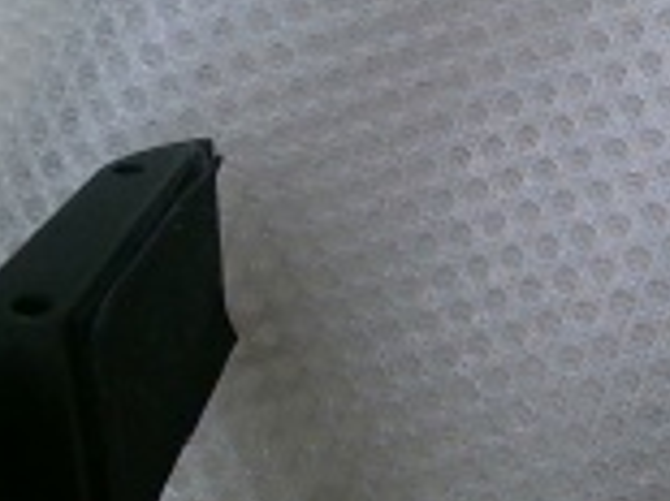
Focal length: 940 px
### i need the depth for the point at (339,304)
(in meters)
~0.107 m

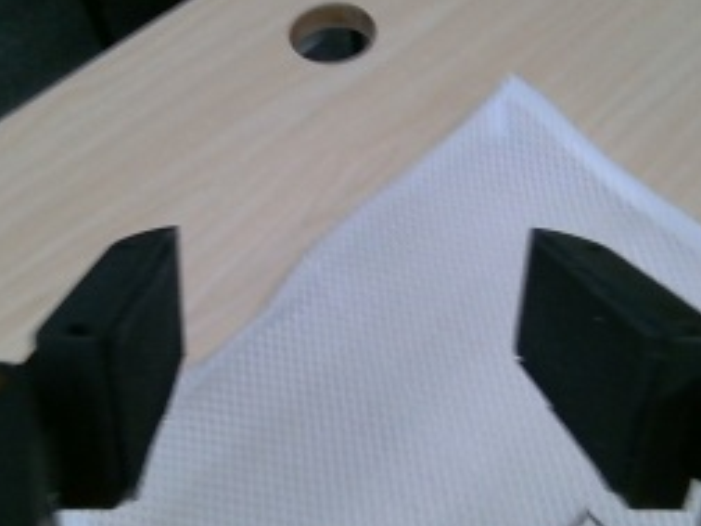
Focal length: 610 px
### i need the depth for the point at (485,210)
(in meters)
~0.286 m

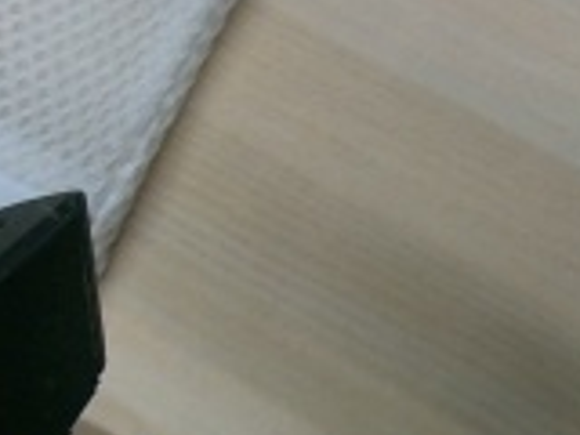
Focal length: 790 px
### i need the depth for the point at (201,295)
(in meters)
~0.158 m

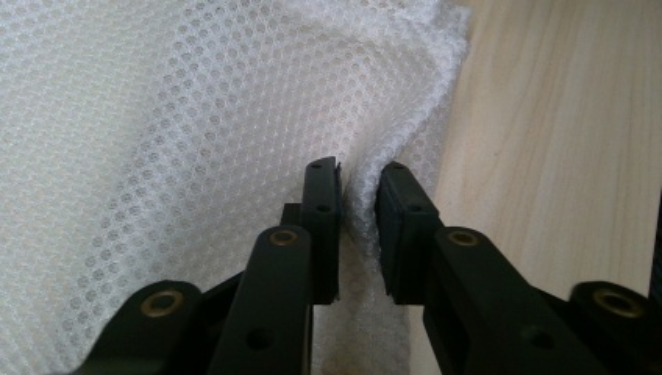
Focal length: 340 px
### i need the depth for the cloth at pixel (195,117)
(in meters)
~0.119 m

